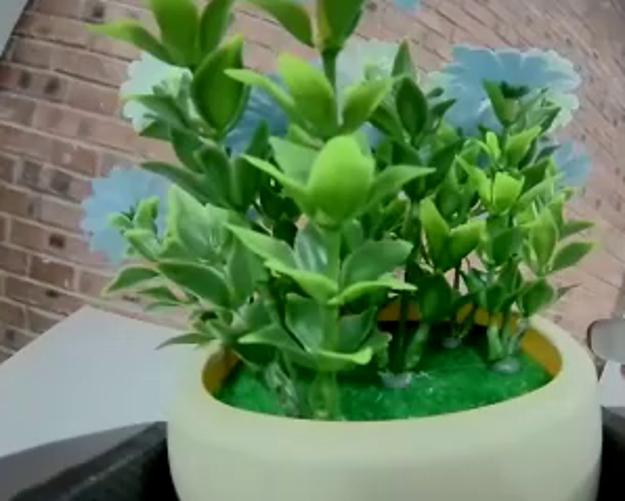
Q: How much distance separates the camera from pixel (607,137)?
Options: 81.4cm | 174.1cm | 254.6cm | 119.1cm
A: 81.4cm
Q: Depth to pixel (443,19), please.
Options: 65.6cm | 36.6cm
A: 65.6cm
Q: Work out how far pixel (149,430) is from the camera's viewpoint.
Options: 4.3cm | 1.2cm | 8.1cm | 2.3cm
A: 8.1cm
